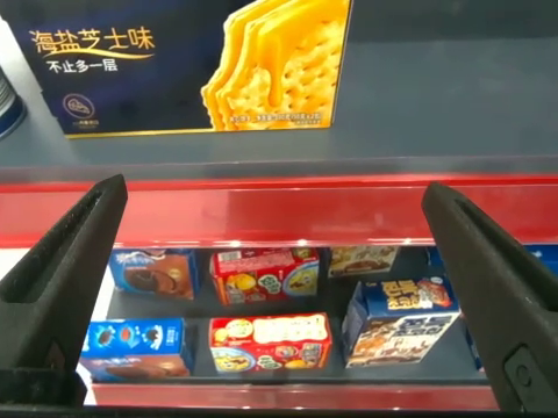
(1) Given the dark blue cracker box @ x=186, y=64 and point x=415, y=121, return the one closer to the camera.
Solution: The dark blue cracker box @ x=186, y=64 and point x=415, y=121 differ in depth, and the closer of them is the dark blue cracker box @ x=186, y=64.
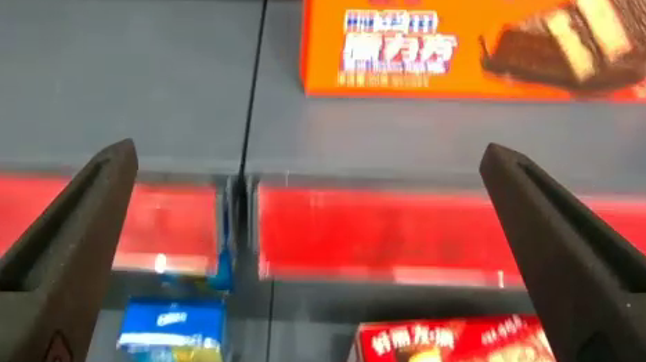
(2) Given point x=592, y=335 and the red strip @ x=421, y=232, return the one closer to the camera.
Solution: Point x=592, y=335 and the red strip @ x=421, y=232 differ in depth, and the closer of them is point x=592, y=335.
